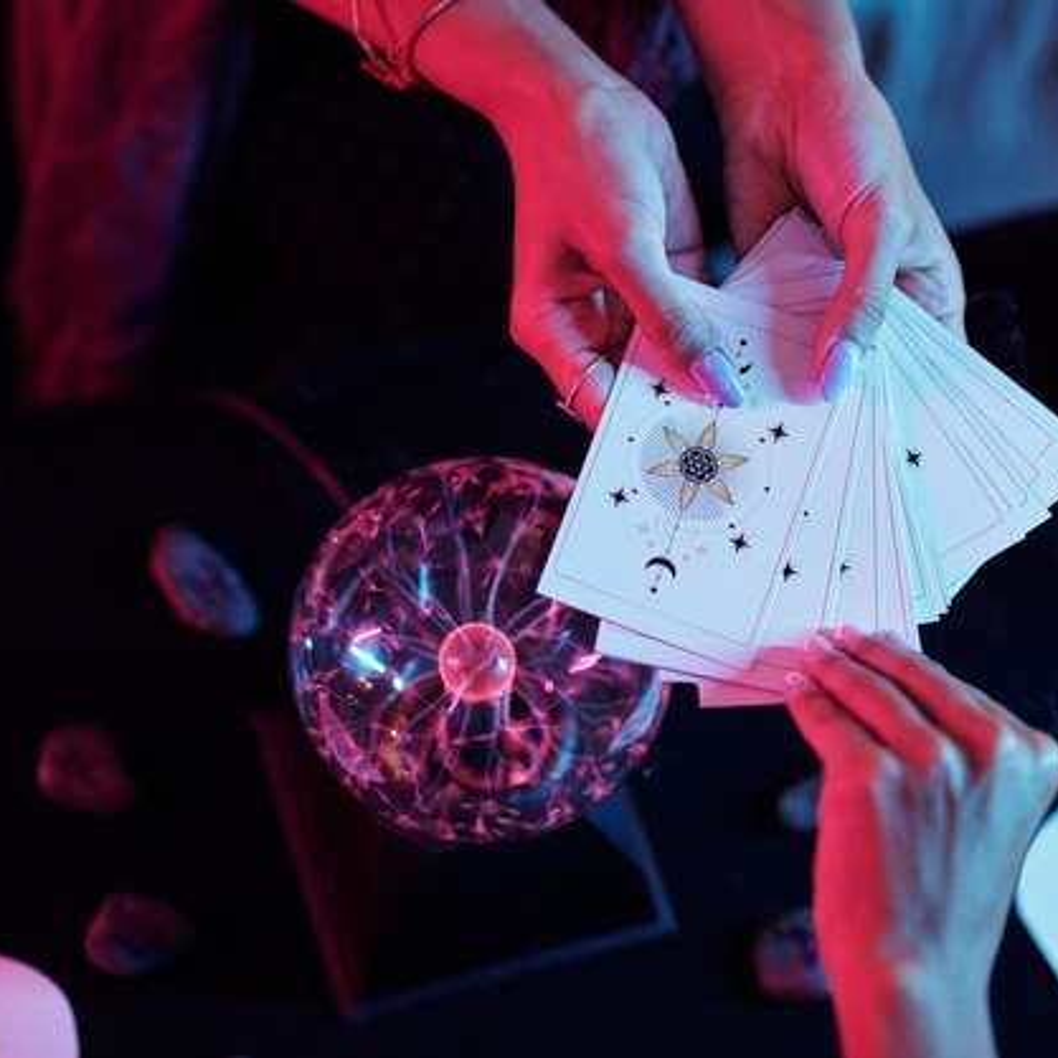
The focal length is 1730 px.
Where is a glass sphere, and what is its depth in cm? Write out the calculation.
Pixel: (463, 658)
Endpoints: (381, 490), (544, 830)
Size in the image = √((544 − 381)² + (830 − 490)²) = 377 px
Real size ≈ 13.8 cm
Distance = focal length × real size / size in the image = 1730 × 13.8 / 377 = 63.3 cm
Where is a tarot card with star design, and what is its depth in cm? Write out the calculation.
Pixel: (696, 490)
Endpoints: (635, 627), (777, 313)
Size in the image = √((777 − 635)² + (627 − 313)²) = 345 px
Real size ≈ 12.4 cm
Distance = focal length × real size / size in the image = 1730 × 12.4 / 345 = 62.2 cm
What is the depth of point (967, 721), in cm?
57.3
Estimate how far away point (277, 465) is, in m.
0.789
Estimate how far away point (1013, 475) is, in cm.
64.1
